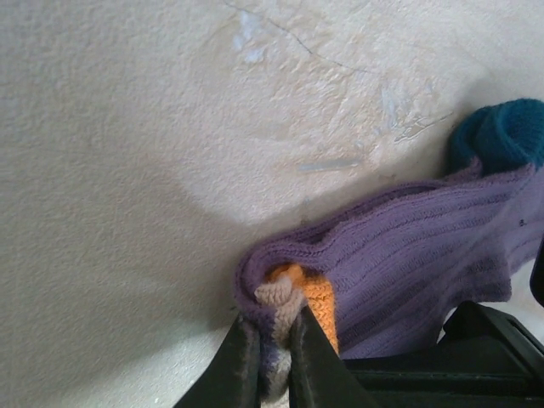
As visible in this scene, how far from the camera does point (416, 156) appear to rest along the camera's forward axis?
12.2 centimetres

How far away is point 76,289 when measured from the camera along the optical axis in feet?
0.241

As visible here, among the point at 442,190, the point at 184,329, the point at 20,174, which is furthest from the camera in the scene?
the point at 442,190

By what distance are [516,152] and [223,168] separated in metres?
0.108

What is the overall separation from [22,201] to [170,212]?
0.095 feet

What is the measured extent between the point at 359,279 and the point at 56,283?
0.286ft

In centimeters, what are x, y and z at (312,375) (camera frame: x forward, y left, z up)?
(5.8, -0.8, -3.0)

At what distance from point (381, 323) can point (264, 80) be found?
0.320 feet

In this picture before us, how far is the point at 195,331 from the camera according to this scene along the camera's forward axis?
0.094 meters

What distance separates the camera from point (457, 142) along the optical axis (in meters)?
0.129

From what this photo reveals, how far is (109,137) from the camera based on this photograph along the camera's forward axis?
68 mm

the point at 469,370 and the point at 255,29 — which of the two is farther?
the point at 469,370

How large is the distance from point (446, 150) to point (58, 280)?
13.6cm

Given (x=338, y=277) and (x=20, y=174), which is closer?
(x=20, y=174)

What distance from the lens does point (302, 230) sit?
0.101 meters

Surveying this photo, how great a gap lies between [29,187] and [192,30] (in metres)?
0.045

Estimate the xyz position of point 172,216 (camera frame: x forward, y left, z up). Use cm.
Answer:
(8.0, 2.3, -0.3)

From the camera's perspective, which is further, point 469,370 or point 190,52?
point 469,370

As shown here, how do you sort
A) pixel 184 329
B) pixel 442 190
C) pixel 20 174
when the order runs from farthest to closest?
pixel 442 190 → pixel 184 329 → pixel 20 174

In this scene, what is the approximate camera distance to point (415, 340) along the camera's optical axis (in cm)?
13.4

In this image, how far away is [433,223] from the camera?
0.117 meters

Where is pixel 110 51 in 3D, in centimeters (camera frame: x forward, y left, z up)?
(6.3, 3.0, 2.9)

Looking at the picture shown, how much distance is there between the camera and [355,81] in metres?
0.097
